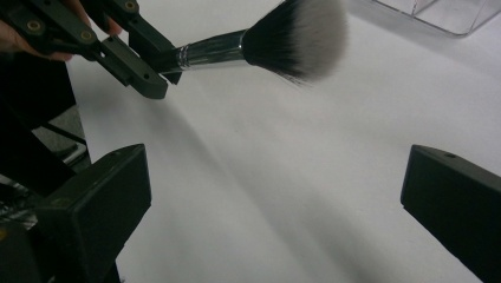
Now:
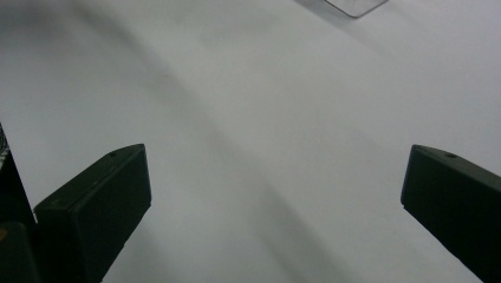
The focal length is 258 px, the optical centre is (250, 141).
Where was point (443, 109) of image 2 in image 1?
out of view
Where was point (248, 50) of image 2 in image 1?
[322, 93]
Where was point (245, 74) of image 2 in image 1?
[320, 124]
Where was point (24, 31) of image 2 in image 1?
[114, 93]
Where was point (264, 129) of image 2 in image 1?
[348, 194]
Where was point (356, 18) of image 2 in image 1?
[462, 35]
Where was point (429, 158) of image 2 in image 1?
on the gripper
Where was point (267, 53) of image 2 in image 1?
[345, 95]
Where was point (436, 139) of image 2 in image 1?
out of view
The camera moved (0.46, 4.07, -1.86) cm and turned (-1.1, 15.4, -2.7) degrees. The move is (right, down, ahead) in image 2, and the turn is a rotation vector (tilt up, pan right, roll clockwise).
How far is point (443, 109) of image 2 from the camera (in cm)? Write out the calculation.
In image 1: out of view, so can't triangulate
Depth by eye ~ 19.5 cm
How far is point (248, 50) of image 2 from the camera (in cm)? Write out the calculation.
In image 1: (322, 93)
Lens distortion: small
Without the rotation = (322, 93) rotated by (1.1, -15.4, 2.7) degrees = (253, 91)
Shift in y = 91 - 50 = 41 px
Pixels from centre = 91 - 141 = -50 px
Depth = (focal length * move down - pixels from centre * move ahead) / shift = (258 * 4.07 - (-50) * (-1.86)) / 41 = (1050.06 - 93) / 41 = 957.06 / 41 = 23.3 cm
